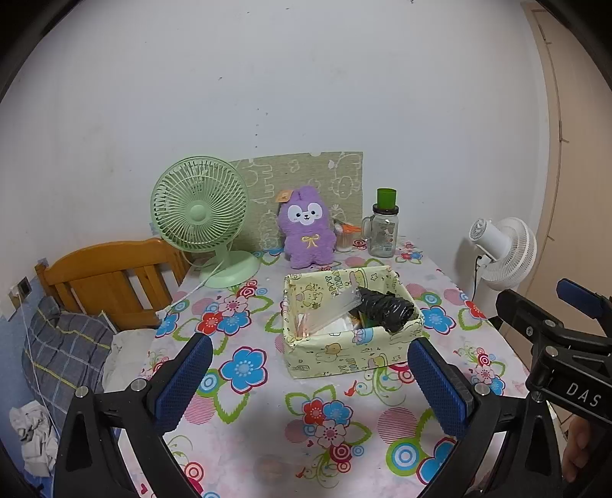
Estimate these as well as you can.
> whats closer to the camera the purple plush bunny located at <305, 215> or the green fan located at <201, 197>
green fan
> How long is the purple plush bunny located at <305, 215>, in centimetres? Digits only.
20.9
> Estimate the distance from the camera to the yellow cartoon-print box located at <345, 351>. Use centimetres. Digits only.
29.8
